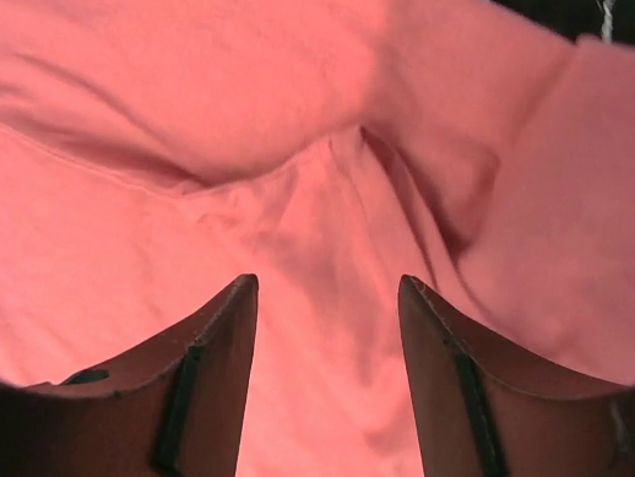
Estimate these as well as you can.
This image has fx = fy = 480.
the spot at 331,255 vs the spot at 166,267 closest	The spot at 331,255
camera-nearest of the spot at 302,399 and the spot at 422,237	The spot at 422,237
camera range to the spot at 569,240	17.9 centimetres
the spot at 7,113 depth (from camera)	26.3 centimetres
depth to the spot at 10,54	24.8 centimetres
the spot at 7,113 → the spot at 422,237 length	23.4 centimetres
